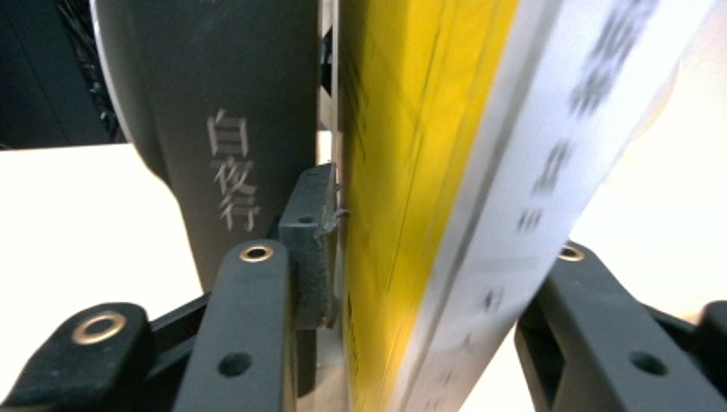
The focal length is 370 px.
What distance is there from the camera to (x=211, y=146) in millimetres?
89

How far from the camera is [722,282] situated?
0.240 metres

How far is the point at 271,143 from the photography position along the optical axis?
0.296 feet

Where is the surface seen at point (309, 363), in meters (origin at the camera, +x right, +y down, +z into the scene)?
(-0.022, 0.065, 0.155)

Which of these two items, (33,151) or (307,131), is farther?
(33,151)

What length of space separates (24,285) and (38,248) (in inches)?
1.25

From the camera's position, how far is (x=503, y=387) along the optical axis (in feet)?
0.579

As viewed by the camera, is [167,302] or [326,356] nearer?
[326,356]

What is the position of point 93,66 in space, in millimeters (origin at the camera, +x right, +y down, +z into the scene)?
(-947, -491, 1294)

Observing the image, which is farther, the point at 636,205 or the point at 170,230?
the point at 636,205

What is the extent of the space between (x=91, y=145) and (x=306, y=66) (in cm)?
156.5

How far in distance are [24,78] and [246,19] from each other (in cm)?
150.8

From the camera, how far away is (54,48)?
1122mm

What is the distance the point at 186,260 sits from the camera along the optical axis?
22.9 cm

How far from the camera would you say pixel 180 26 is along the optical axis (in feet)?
0.242

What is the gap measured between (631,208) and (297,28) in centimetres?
32.3

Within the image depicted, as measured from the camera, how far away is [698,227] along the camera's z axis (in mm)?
273
